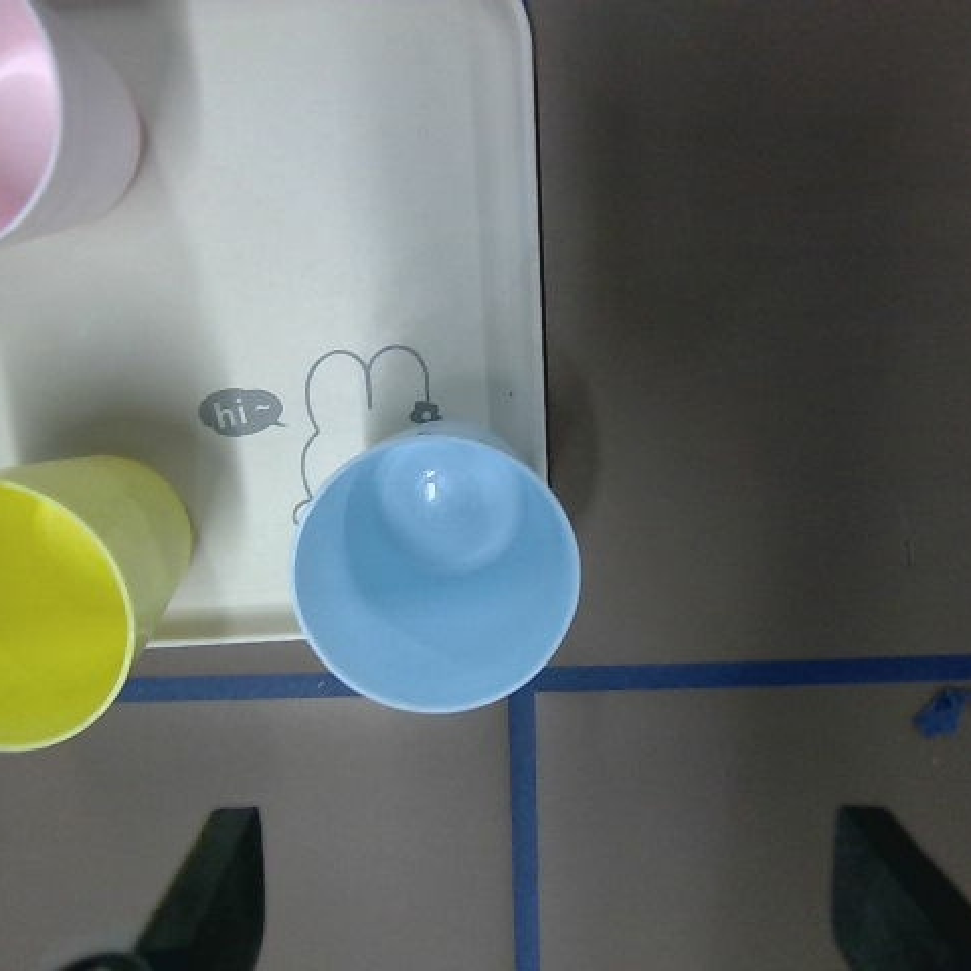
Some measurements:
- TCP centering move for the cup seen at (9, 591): 16.5 centimeters left and 0.9 centimeters up
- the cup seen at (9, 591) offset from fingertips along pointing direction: 13.9 centimeters
